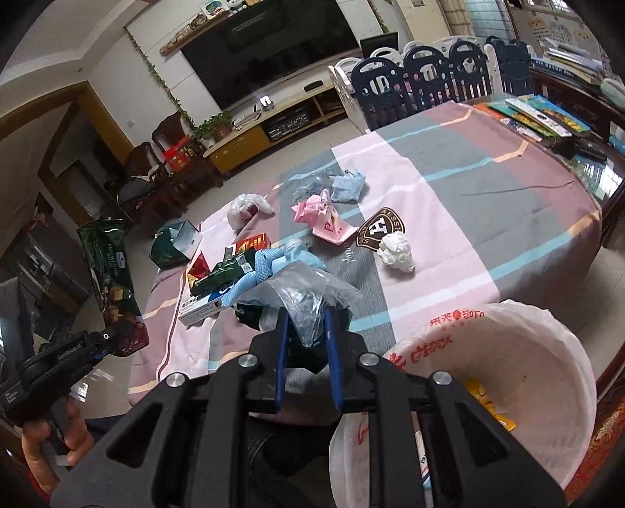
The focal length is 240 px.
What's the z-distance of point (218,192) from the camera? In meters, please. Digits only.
2.30
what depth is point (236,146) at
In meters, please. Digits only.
2.14
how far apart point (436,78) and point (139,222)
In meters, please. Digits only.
3.40
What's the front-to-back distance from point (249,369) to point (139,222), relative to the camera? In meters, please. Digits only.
2.42
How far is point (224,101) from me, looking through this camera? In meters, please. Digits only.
2.14
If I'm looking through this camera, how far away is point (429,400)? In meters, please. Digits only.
0.06
